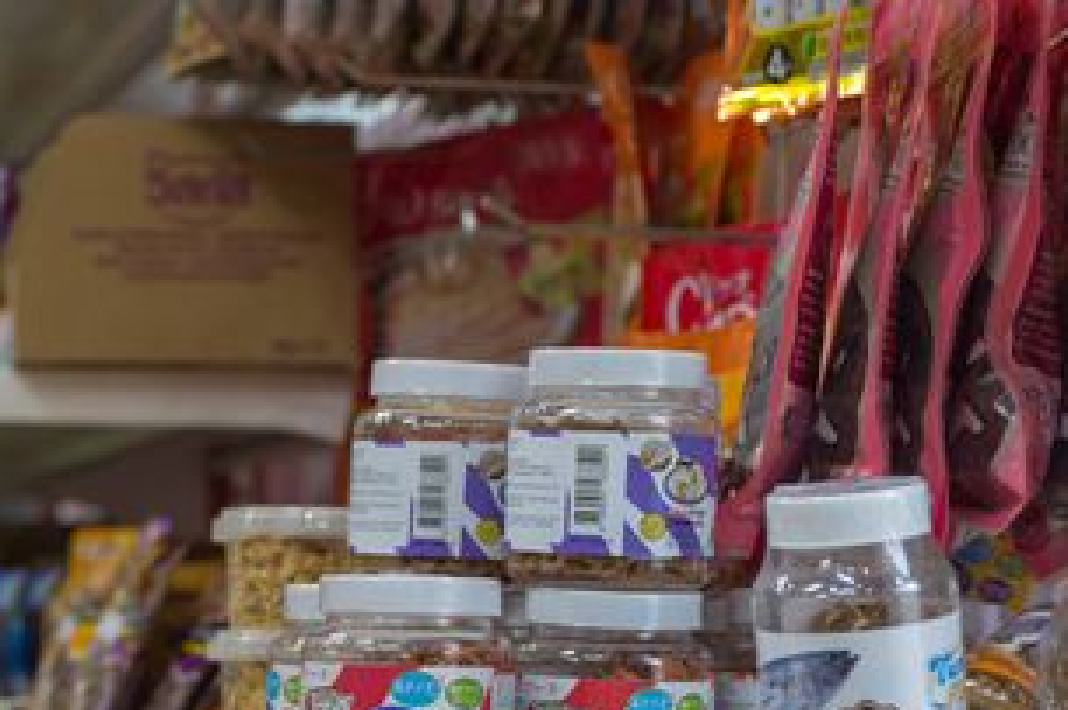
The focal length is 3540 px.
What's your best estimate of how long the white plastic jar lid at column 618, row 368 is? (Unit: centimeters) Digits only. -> 7.2
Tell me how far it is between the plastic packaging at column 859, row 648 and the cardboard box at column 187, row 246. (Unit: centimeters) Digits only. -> 95.2
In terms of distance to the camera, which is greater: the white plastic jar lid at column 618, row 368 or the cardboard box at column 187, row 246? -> cardboard box
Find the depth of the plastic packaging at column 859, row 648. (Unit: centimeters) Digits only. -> 129.5
